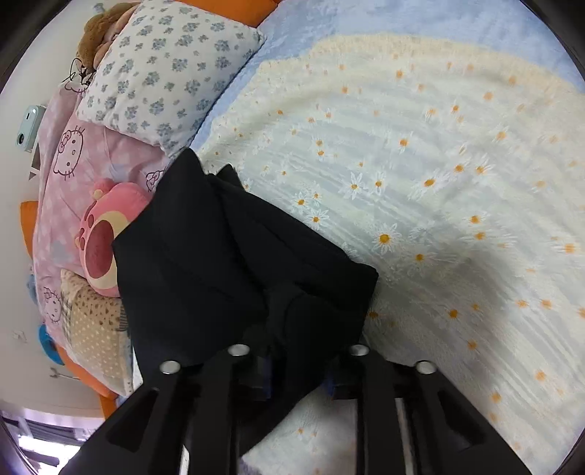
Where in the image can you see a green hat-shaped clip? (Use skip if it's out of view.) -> skip
Please tell me the depth of the spot at pixel (445, 341) as seen from the camera. -> 8.3 centimeters
i need the depth for the daisy bedspread at (439, 183)
(Use skip if it's out of view.) -> 9.7 centimeters
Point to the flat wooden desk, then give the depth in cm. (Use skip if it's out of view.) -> skip
